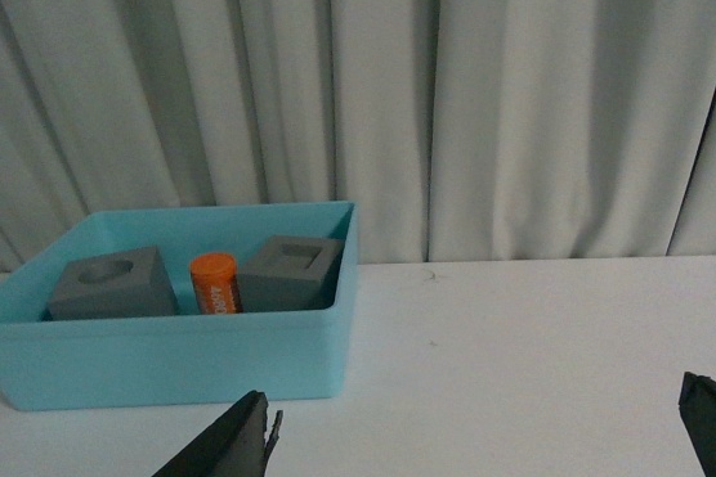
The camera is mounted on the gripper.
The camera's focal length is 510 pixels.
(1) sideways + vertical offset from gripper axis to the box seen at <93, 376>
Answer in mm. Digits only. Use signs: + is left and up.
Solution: +287, -224
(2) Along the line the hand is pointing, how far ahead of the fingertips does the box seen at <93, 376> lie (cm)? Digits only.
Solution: 26.4
